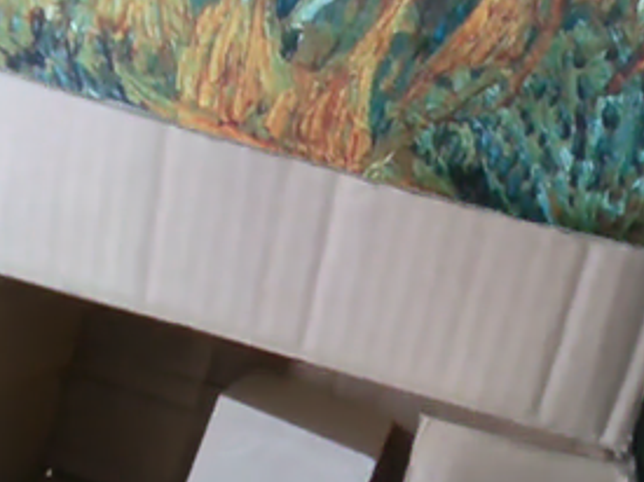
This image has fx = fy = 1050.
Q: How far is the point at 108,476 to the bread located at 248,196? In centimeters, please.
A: not in this picture
Q: How far from the camera would you say the point at 216,359 is? In centimeters, please.
A: 41.9
Q: Check whether the distance from the camera to the box located at 284,274 is below 50 cm. Return a boolean.
A: true
Q: Work out how far the point at 605,246 is from the camera's viewpoint. In centimeters, please.
A: 25.0
